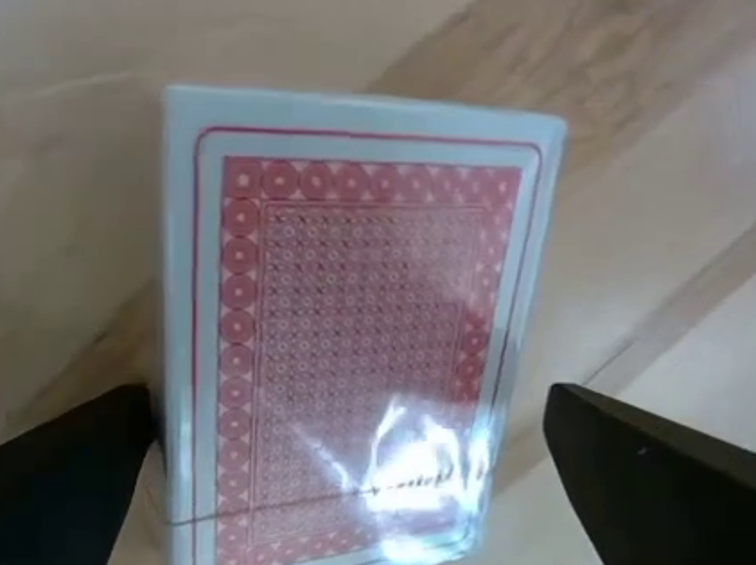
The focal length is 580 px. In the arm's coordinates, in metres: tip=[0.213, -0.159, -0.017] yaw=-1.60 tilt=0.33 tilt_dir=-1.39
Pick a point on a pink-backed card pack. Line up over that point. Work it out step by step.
Pink-backed card pack: at (351, 325)
Going straight down, the gripper lands at: (350, 413)
Offset right in the image ~ -0.003 m
Offset up in the image ~ 0.019 m
Image right, in the arm's axes = (cos(yaw), sin(yaw)) = (cos(-1.60), sin(-1.60)) = (-0.029, -1.000)
Image up, in the arm's axes = (-sin(yaw), cos(yaw)) = (1.000, -0.029)
Move = offset right * image right + offset up * image up = -0.003 * (-0.029, -1.000) + 0.019 * (1.000, -0.029) = (0.019, 0.002) m
Target = tip + move = (0.213, -0.159) + (0.019, 0.002) = (0.232, -0.157) m
Distance to move = sqrt(0.019**2 + 0.002**2) = 0.019 m
Lined up already (within 0.02 m)? 0.019 < 0.02, so yes
